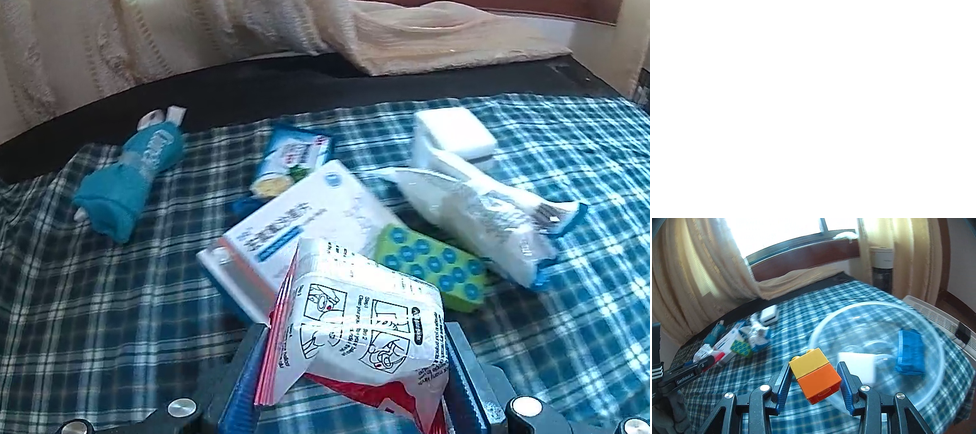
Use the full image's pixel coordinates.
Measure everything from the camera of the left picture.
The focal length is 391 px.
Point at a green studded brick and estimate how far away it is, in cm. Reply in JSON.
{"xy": [431, 267], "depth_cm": 19.9}
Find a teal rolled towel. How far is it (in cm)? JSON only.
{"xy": [128, 184], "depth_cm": 23.3}
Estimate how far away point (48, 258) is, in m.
0.226
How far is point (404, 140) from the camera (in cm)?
32.3
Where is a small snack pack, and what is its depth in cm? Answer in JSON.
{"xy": [292, 159], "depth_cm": 26.8}
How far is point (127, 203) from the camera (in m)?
0.228
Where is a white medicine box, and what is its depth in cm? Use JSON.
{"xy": [292, 222], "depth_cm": 20.6}
